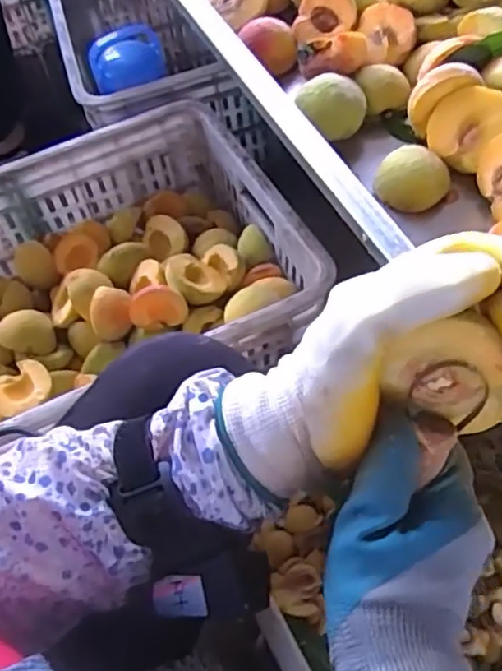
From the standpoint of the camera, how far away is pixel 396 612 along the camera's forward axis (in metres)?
0.270

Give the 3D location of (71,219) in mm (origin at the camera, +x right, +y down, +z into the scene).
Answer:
(-235, -151, 863)

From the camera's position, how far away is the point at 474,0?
1.918ft

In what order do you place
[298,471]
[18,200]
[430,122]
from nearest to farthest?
1. [298,471]
2. [430,122]
3. [18,200]

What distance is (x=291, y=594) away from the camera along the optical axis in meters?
0.545

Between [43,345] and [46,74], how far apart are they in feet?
1.925

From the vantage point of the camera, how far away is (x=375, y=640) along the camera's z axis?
0.271 metres

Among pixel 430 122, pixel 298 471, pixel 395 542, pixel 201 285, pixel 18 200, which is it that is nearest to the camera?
pixel 395 542

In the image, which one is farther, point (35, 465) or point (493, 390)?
point (35, 465)

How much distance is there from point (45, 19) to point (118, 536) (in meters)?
1.031

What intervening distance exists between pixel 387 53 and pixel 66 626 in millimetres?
521

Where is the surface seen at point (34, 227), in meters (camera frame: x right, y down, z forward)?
(-0.275, -0.137, 0.843)

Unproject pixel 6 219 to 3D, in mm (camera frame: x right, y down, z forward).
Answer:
(-301, -141, 814)

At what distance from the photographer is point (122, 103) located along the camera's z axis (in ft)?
2.809

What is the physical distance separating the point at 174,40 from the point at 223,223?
0.466 meters

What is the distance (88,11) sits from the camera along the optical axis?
107.2 cm

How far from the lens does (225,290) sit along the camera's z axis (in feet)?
2.418

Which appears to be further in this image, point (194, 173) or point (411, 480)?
point (194, 173)

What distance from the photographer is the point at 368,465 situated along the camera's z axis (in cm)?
28.6

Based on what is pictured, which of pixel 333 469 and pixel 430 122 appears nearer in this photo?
pixel 333 469

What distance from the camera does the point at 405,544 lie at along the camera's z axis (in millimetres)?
276

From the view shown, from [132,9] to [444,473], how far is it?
101.5cm

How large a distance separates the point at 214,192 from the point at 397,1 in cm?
33.7
